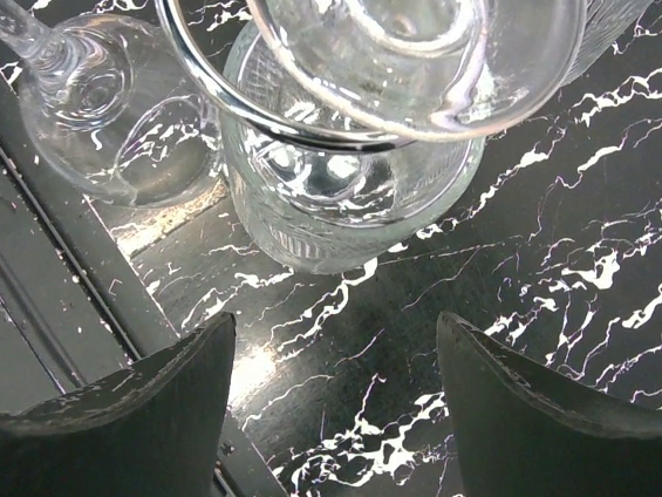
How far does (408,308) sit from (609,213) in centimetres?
21.5

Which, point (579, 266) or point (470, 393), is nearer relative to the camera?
point (470, 393)

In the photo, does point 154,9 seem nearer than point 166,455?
No

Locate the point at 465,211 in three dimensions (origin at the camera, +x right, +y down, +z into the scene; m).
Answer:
(0.124, -0.034, 0.421)

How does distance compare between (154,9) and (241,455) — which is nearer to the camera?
(241,455)

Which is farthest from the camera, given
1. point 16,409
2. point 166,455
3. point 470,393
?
point 16,409

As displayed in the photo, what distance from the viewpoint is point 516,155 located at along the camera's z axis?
0.430 metres

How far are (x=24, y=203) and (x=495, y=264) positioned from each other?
420mm

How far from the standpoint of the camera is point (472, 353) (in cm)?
10.8

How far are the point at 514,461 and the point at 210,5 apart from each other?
46.6cm

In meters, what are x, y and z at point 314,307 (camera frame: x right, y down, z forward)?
(-0.014, 0.052, 0.403)

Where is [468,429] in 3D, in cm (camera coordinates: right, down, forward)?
(3.5, 4.7, 11.5)

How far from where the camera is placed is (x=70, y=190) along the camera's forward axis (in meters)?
0.413

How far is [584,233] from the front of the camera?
423 millimetres

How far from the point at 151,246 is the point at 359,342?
200 mm

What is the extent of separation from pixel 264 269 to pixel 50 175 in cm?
20.8

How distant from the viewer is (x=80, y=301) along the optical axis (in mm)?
394

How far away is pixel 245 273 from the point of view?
0.404 m

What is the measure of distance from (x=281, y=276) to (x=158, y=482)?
322mm

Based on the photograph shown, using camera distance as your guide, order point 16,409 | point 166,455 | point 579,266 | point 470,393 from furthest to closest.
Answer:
point 579,266
point 16,409
point 470,393
point 166,455

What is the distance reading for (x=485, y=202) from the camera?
423 millimetres

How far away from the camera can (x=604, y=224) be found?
0.425 m

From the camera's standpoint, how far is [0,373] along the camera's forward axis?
379 millimetres
